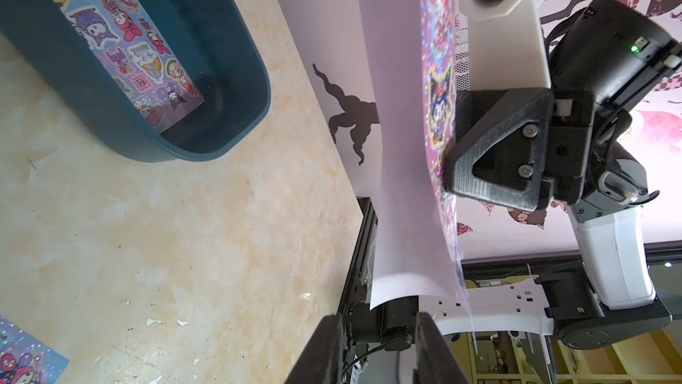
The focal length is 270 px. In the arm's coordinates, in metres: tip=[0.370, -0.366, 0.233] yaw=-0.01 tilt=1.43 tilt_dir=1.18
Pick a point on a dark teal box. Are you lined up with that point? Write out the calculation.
Dark teal box: at (241, 68)
Where the gripper would land if it went straight down: (24, 365)
Offset right in the picture ≈ -0.004 m
Offset up in the picture ≈ 0.256 m
Picture right, in the arm's axes = (cos(yaw), sin(yaw)) = (cos(-0.01), sin(-0.01)) = (1.000, -0.010)
Picture up, in the arm's axes = (-sin(yaw), cos(yaw)) = (0.010, 1.000)
Move = offset right * picture right + offset up * picture up = -0.004 * (1.000, -0.010) + 0.256 * (0.010, 1.000) = (-0.001, 0.256) m
Goal = tip + move = (0.370, -0.366) + (-0.001, 0.256) = (0.369, -0.110) m
Length of the move = sqrt((-0.001)^2 + 0.256^2) = 0.256 m
Lined up (within 0.02 m)? 0.256 >= 0.02, so no
